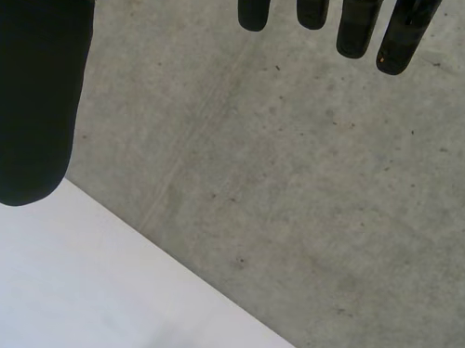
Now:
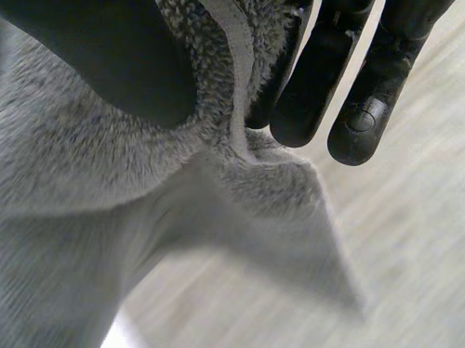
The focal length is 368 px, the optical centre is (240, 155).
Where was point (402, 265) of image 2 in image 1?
[334, 106]
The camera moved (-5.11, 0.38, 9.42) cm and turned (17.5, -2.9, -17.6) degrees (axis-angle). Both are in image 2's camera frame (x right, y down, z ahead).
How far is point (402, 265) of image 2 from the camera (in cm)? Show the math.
In image 1: (334, 106)
Lens distortion: small
Corrected for the turn = (334, 106) rotated by (-17.5, 2.9, 17.6) degrees = (349, 253)
Parallax in x = 349 - 402 = -53 px
Pixels from centre = 349 - 240 = 109 px
Depth = (focal length × move right - pixels from centre × move ahead) / parallax = (368 × (-5.11) - 109 × 9.42) / (-53) = (-1880.48 - 1026.78) / (-53) = -2907.26 / (-53) = 54.9 cm
